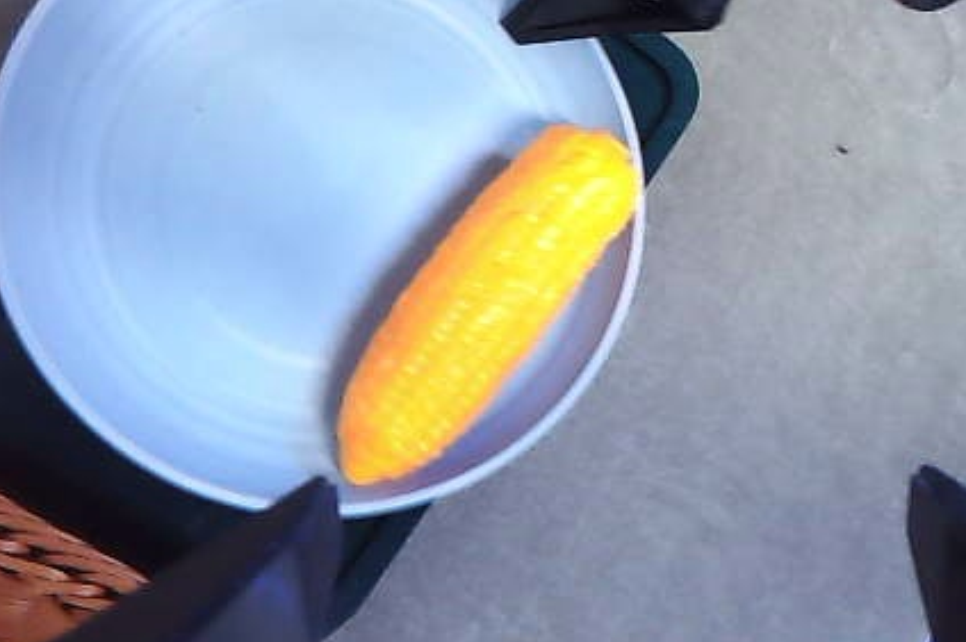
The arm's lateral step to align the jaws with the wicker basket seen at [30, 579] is 158 mm to the left.
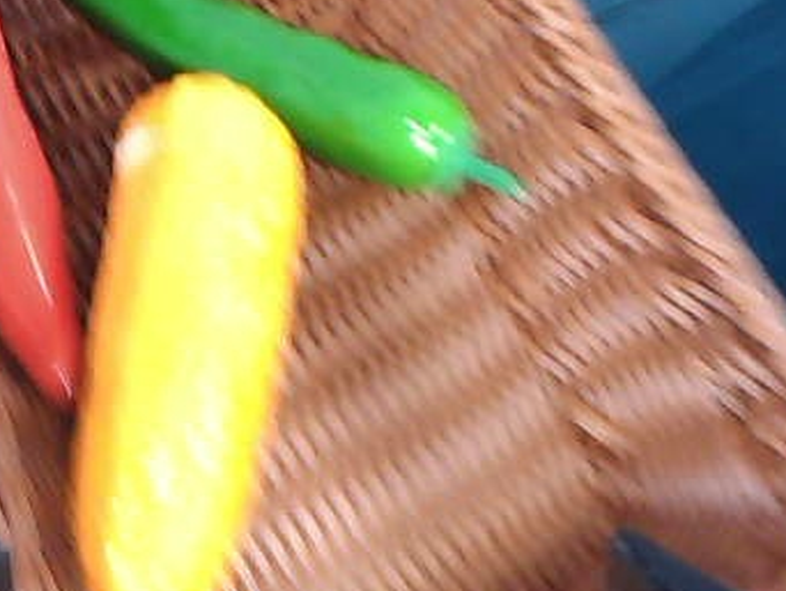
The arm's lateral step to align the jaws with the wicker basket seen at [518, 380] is 57 mm to the right.
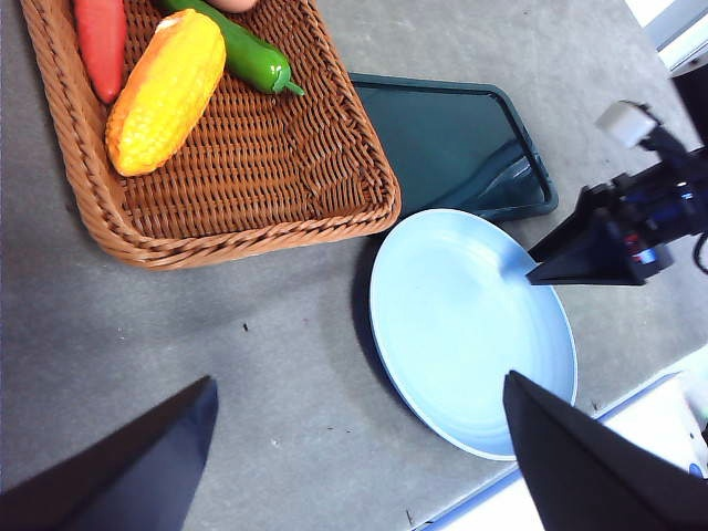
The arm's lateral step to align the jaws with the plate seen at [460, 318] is 80 mm to the right.
